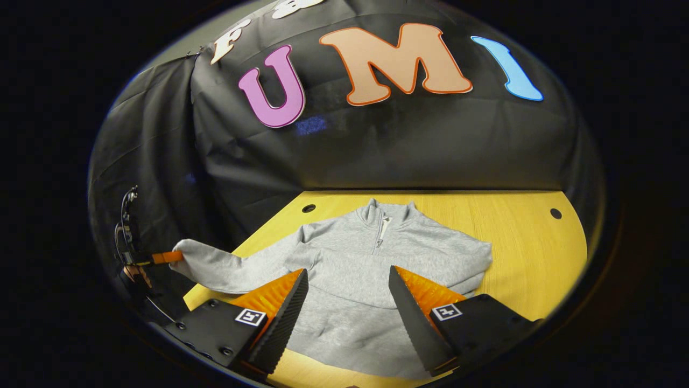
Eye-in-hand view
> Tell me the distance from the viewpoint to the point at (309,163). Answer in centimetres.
It's roughly 62.5 centimetres from the lens.
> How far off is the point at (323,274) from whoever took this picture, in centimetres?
About 33.3 centimetres from the camera.
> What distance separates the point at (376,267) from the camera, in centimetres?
The point at (376,267) sits about 30.1 centimetres away.
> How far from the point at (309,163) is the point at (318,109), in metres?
Estimated: 0.233 metres.
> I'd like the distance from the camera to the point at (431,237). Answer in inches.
It's 13.4 inches away.
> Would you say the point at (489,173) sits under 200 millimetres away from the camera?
No.
